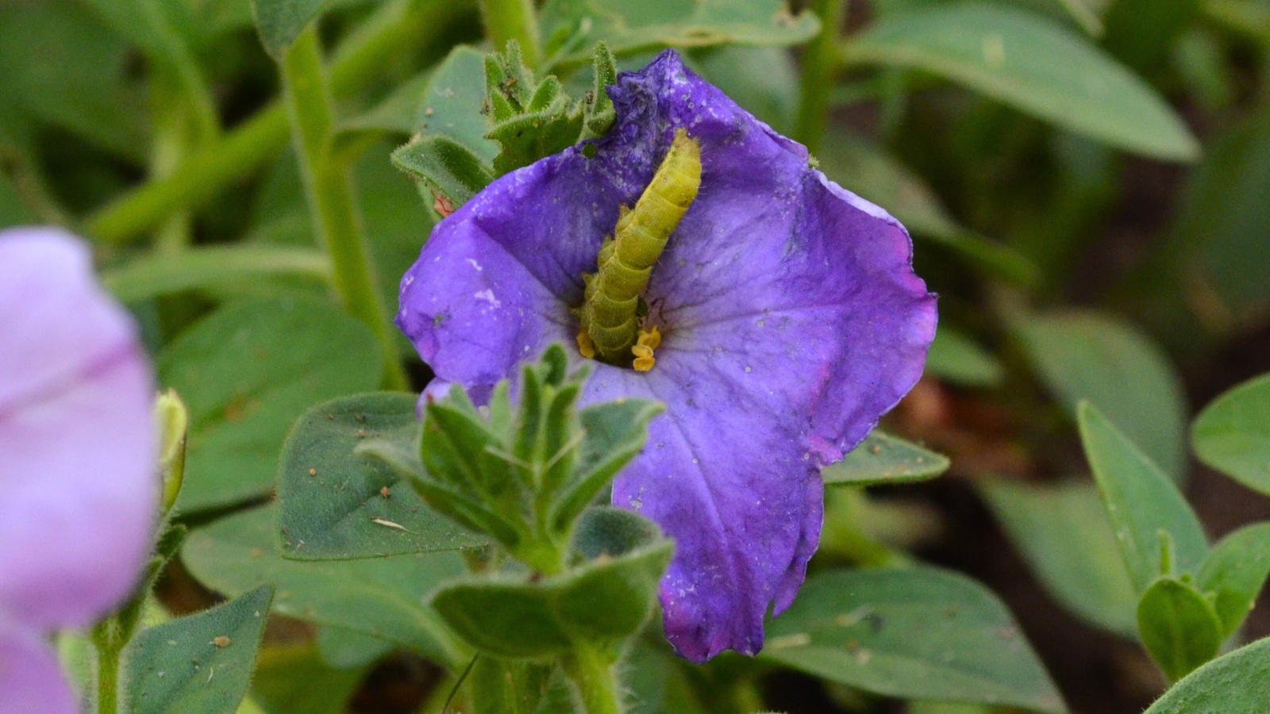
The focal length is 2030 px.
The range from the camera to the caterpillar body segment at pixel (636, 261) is 194 millimetres.
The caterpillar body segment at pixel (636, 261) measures 5 millimetres across.
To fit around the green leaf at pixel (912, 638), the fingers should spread 16 millimetres.
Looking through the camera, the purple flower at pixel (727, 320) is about 203 millimetres away.
